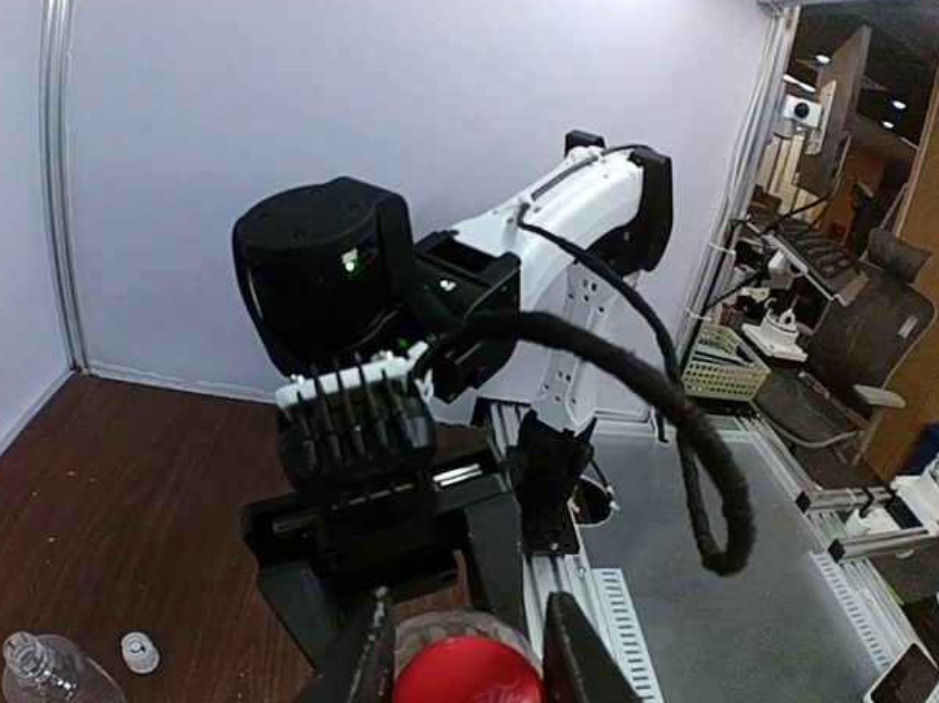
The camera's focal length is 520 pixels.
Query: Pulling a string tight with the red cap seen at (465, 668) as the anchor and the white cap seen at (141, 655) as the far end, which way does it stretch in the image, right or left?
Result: Left
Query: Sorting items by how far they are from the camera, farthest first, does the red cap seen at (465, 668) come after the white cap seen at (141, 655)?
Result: Yes
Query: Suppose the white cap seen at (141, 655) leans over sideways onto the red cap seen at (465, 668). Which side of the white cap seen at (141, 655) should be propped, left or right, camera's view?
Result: Right
